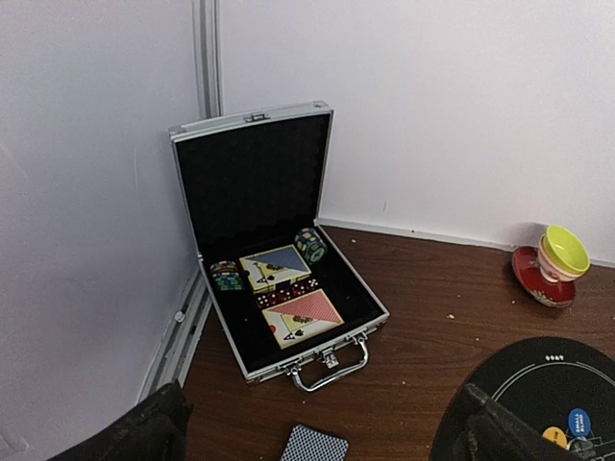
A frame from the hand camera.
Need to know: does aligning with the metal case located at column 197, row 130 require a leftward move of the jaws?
Yep.

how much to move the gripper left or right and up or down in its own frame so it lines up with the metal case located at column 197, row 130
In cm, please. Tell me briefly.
Move 13.6cm left and 6.3cm up.

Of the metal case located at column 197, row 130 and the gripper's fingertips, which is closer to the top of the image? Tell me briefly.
The metal case located at column 197, row 130 is closer to the top edge than the gripper's fingertips.

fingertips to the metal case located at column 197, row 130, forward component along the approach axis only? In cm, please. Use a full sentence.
In the pointing direction, the distance still to close between the jaws and the metal case located at column 197, row 130 is 28.7cm.

